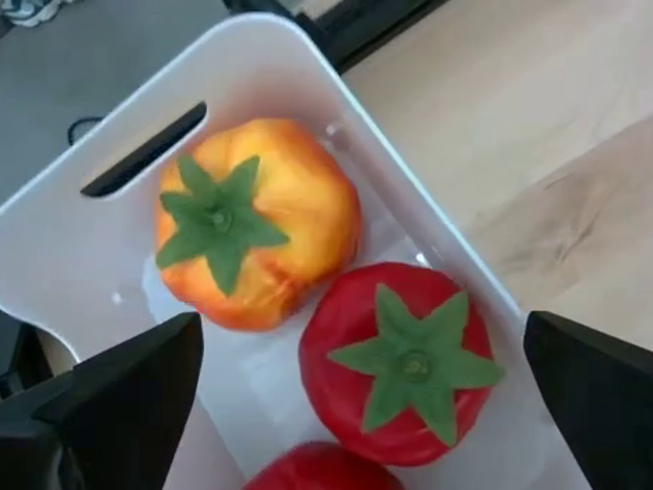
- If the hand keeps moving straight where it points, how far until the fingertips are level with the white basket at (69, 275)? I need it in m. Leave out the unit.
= 0.071
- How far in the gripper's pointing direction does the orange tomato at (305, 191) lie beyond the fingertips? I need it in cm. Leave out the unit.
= 4.8
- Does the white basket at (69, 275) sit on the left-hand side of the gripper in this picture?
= yes
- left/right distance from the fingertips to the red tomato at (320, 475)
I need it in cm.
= 1.1 to the left
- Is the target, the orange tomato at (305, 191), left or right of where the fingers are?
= left
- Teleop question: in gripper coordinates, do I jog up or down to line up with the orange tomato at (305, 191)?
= up
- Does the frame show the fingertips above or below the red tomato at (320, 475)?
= above
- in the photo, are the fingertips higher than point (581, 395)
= yes
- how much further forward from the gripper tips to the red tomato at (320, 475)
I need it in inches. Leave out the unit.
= 0.7
